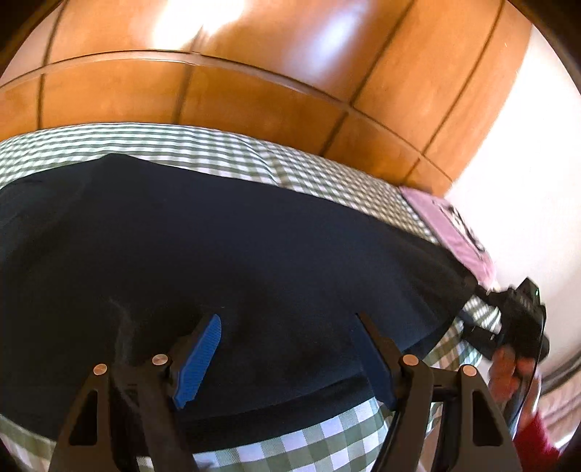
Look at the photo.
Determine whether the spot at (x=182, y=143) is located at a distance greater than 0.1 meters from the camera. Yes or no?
Yes.
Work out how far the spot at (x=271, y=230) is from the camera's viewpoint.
About 0.20 meters.
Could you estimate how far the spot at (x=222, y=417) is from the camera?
About 0.09 meters.
